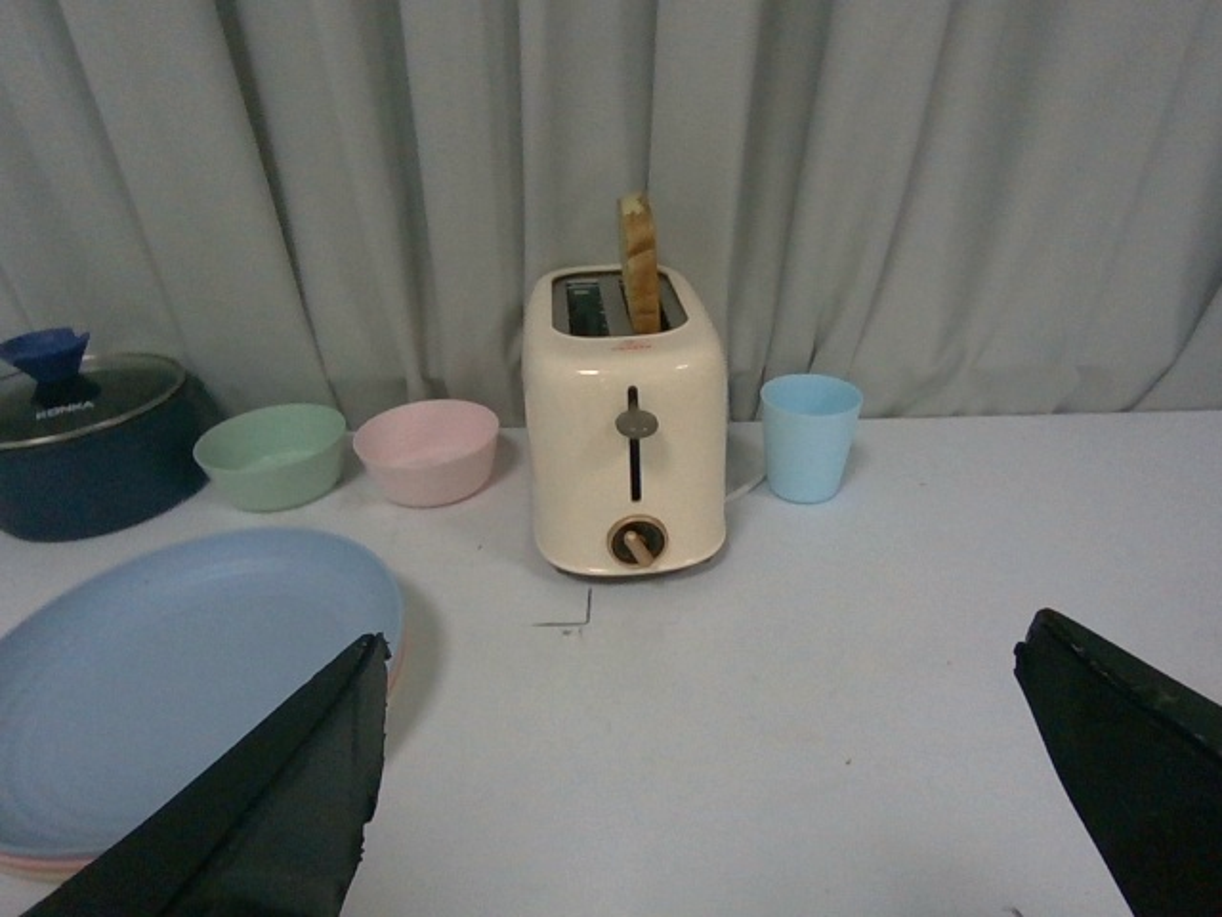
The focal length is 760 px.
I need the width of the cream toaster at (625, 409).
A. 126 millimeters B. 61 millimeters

A

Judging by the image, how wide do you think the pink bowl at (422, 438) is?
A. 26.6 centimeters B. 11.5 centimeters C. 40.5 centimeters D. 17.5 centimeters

B

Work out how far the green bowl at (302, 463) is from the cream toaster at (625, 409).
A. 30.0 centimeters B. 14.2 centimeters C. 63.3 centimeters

A

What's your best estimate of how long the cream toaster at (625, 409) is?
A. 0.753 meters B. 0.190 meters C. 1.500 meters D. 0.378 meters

B

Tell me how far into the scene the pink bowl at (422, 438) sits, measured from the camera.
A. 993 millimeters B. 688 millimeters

B

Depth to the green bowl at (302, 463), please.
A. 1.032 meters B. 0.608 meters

B

